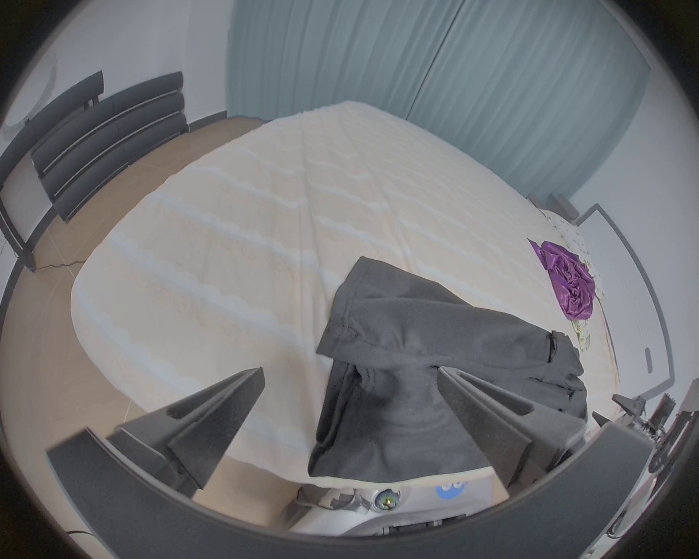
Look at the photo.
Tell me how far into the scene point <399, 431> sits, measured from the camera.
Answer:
approximately 0.130 meters
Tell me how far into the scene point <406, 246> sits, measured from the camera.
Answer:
approximately 0.251 meters
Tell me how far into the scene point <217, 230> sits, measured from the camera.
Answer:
approximately 0.179 meters
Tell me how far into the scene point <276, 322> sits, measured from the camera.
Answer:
approximately 0.153 meters
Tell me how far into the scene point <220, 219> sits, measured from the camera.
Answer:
approximately 0.186 meters
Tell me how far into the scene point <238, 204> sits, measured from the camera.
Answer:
approximately 0.207 meters
